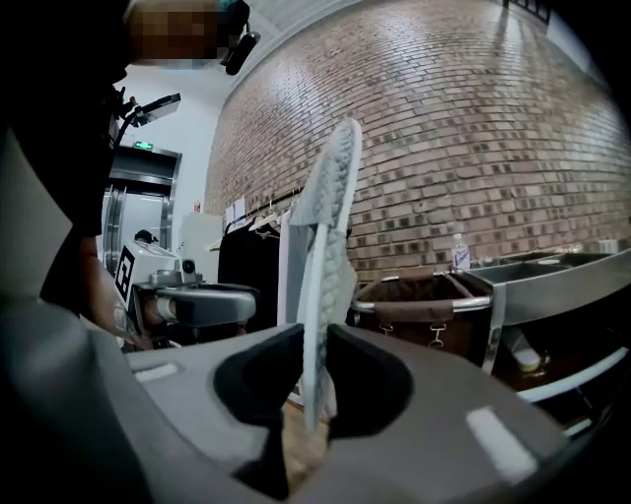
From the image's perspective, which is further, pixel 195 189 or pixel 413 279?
pixel 195 189

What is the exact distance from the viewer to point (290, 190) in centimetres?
102.4

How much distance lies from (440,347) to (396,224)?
21.99 inches

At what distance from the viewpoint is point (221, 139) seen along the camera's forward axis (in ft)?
6.20

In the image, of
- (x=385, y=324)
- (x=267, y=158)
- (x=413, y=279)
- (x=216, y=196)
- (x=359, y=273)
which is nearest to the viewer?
(x=385, y=324)

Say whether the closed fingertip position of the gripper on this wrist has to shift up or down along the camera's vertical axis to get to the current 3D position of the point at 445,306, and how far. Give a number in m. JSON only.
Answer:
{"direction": "down", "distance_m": 0.046}

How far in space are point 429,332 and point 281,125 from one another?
1.65m

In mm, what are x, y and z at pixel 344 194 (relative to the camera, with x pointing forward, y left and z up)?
(106, -20, 43)

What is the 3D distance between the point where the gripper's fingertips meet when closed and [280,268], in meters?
0.37

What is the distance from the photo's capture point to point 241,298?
11.3 centimetres

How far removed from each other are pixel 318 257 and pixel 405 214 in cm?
69.8

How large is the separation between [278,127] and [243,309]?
5.187ft

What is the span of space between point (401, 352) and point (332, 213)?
3.67 inches

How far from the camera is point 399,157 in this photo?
627mm

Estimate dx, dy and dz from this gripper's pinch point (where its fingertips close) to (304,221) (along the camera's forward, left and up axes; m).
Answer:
(0.005, 0.003, 0.076)

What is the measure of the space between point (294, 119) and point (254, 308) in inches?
58.07

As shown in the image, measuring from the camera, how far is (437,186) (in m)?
0.55

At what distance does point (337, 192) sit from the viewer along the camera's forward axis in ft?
0.35

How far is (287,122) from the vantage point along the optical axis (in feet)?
3.44

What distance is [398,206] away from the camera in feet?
2.13

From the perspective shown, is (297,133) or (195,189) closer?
(297,133)

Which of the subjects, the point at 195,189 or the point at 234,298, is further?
the point at 195,189

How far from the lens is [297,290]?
0.40 m

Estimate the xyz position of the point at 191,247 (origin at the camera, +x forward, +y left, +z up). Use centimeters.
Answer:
(131.9, 134.8, 4.6)

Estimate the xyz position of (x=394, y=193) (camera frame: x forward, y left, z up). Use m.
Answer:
(0.656, -0.376, 0.287)

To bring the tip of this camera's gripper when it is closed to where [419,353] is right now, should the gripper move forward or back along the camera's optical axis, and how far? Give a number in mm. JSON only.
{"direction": "back", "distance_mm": 57}

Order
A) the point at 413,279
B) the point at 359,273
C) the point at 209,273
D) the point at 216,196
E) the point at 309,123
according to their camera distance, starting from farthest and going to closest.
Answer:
1. the point at 216,196
2. the point at 209,273
3. the point at 309,123
4. the point at 359,273
5. the point at 413,279
